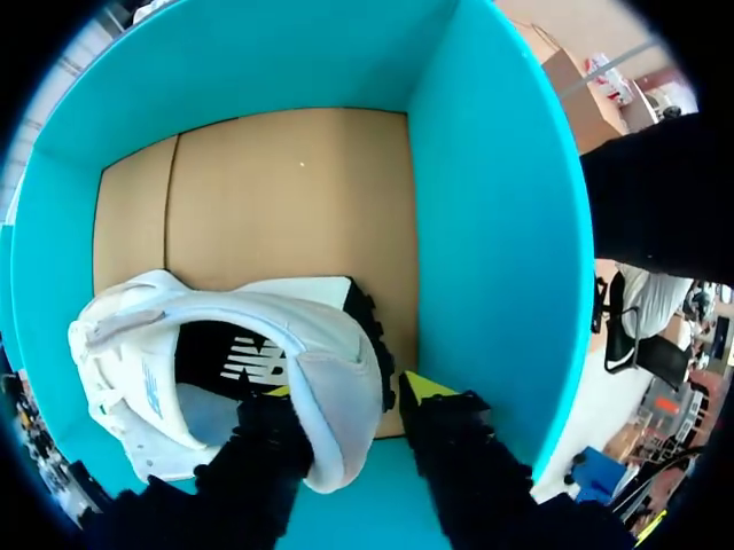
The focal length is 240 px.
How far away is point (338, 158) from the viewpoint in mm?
166

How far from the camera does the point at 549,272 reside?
0.06 m

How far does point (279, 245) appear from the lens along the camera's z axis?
0.542 feet

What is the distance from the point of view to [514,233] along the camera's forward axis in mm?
72

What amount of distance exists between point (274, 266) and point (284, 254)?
0.037 ft

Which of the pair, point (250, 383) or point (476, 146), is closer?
point (476, 146)

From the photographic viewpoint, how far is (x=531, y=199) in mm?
60

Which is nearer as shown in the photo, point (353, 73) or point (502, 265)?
point (502, 265)

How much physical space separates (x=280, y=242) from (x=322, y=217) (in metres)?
0.04

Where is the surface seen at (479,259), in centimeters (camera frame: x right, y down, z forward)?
(5.0, -0.9, 9.6)

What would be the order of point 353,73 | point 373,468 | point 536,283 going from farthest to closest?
1. point 373,468
2. point 353,73
3. point 536,283

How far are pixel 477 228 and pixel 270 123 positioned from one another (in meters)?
0.18

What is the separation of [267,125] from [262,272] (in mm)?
121

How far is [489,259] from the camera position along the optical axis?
0.09 meters

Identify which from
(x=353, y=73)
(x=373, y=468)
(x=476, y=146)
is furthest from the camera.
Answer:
(x=373, y=468)

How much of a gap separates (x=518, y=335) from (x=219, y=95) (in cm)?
23.3

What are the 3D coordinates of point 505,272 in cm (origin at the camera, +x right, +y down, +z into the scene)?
(5.2, -0.3, 7.9)

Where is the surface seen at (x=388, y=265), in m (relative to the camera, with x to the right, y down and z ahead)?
(0.017, -0.011, 0.174)

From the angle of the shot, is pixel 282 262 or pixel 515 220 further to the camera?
pixel 282 262

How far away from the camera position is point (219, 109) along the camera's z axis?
134 millimetres

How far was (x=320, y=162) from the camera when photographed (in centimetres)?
16.5

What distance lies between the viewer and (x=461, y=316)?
0.376ft

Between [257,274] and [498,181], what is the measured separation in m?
0.16
